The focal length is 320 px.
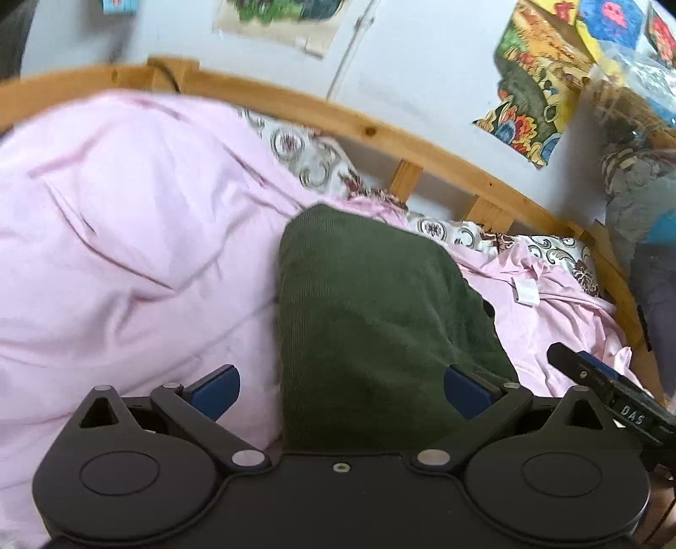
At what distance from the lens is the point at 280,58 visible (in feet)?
1.69

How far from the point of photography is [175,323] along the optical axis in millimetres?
247

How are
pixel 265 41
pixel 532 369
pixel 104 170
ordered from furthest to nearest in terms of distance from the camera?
pixel 265 41 → pixel 532 369 → pixel 104 170

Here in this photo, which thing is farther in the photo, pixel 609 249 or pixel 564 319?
pixel 609 249

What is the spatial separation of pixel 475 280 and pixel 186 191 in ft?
1.50

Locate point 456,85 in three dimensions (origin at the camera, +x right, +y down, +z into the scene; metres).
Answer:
(0.248, -0.446, 0.549)

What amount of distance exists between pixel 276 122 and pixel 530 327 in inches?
22.65

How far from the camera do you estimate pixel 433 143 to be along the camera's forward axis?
1.927ft

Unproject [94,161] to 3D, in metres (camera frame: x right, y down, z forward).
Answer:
(-0.239, -0.124, 0.216)

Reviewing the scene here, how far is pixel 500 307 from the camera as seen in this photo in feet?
1.60

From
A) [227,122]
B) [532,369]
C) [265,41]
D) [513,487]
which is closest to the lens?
[513,487]

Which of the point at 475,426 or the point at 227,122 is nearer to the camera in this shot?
the point at 475,426

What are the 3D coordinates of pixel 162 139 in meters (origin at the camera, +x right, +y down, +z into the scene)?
(-0.196, -0.165, 0.276)

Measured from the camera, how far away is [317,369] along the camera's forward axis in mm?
213

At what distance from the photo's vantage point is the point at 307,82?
0.55 m

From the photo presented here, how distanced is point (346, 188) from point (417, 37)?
1.239 feet

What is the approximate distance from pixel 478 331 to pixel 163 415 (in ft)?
1.04

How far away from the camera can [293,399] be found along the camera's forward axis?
0.692 feet

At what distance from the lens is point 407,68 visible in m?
0.53

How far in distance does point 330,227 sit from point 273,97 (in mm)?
384

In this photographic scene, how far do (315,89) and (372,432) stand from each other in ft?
2.09

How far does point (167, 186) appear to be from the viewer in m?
0.27

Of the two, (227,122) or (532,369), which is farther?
(532,369)
